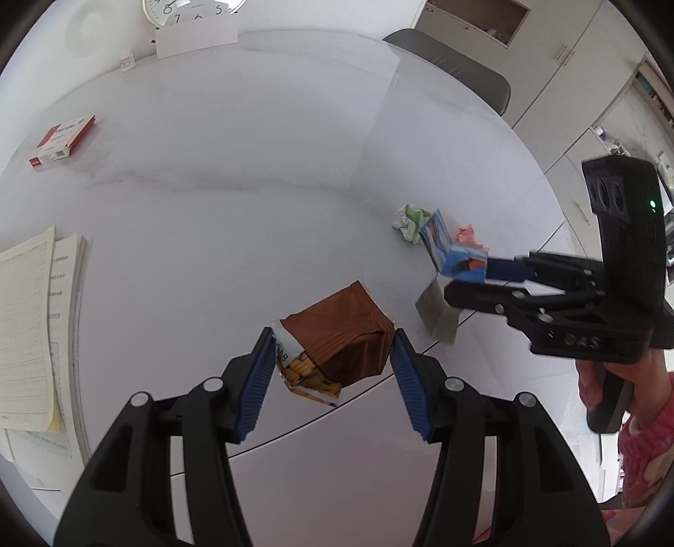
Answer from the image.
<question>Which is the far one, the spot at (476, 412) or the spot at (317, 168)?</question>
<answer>The spot at (317, 168).</answer>
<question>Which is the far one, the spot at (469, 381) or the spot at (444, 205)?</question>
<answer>The spot at (444, 205).</answer>
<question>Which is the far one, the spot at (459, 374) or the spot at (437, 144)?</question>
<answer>The spot at (437, 144).</answer>
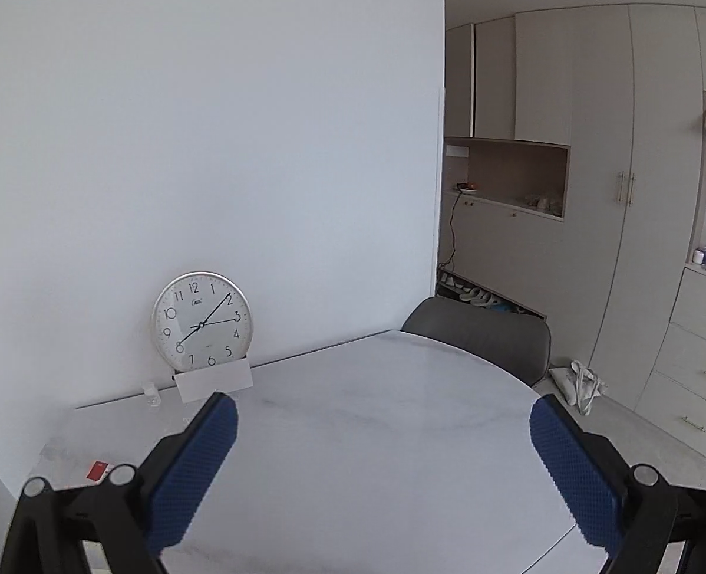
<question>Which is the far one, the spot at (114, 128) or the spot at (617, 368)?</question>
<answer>The spot at (617, 368).</answer>
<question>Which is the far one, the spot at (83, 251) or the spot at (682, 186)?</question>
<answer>The spot at (682, 186).</answer>
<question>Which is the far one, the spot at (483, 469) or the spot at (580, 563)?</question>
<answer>The spot at (483, 469).</answer>
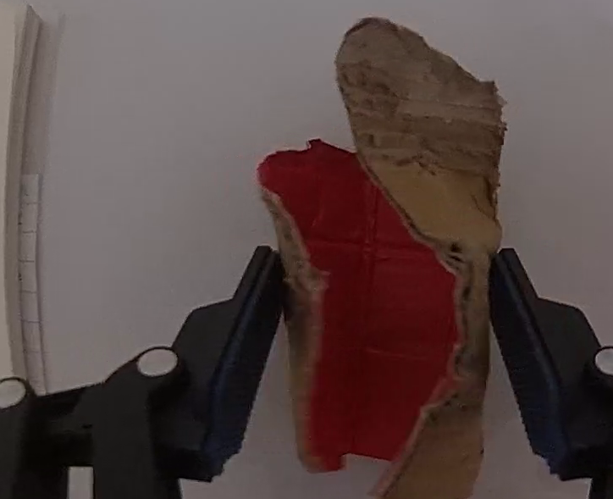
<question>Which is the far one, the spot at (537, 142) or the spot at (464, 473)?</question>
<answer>The spot at (537, 142).</answer>
